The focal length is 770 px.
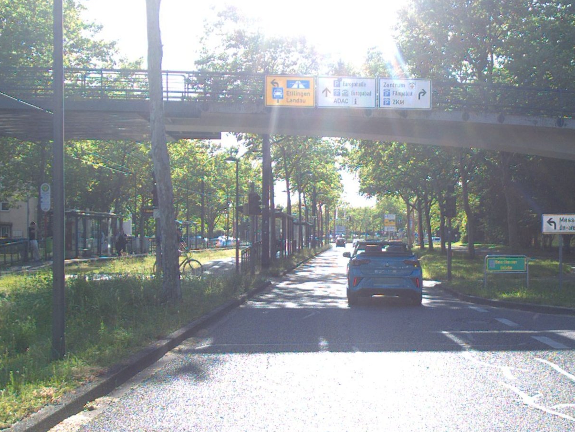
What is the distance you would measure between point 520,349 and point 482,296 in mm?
8553

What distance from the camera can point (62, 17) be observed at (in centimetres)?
896

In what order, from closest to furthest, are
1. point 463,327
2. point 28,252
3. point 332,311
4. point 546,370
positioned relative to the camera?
point 546,370
point 463,327
point 332,311
point 28,252

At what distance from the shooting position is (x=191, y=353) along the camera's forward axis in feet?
34.1

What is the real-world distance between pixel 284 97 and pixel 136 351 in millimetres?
16998

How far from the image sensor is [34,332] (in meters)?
9.68

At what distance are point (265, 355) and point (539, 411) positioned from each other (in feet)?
13.5

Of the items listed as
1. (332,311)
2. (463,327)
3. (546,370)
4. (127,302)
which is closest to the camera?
(546,370)

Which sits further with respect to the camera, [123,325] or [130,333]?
[123,325]

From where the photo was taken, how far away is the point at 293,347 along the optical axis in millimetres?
10728

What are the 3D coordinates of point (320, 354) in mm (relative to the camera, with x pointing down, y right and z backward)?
(1711, 432, -9924)

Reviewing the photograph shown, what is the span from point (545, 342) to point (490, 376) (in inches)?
117

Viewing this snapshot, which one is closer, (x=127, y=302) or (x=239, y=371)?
(x=239, y=371)

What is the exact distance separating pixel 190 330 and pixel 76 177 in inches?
2268

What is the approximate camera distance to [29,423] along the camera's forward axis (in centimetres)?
586

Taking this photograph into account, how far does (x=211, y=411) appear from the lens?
6.86m

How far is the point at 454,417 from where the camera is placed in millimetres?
6409

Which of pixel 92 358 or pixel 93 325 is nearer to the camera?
pixel 92 358

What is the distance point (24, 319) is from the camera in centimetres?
1184

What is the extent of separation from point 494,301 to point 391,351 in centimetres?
864

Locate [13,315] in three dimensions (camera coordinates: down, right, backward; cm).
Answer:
(136, -392, -1136)

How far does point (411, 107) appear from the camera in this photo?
84.5 ft

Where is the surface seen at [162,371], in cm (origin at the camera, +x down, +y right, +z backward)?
(169, -142, -888)
